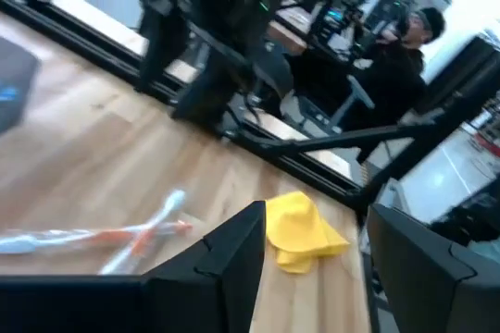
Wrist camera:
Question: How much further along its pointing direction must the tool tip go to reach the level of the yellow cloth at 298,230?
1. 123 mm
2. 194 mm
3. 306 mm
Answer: 3

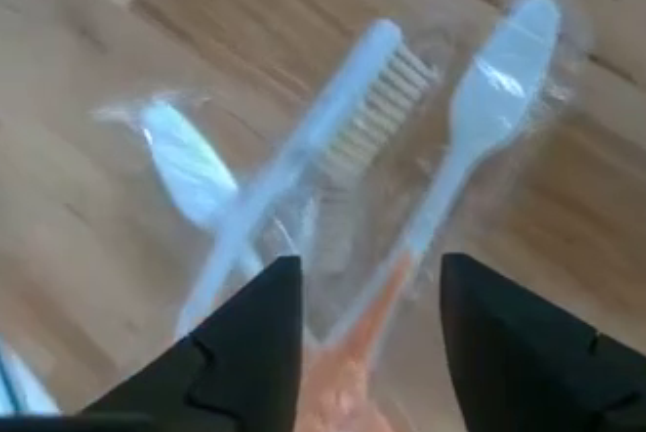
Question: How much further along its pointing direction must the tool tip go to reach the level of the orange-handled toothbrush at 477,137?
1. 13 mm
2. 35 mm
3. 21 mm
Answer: 2

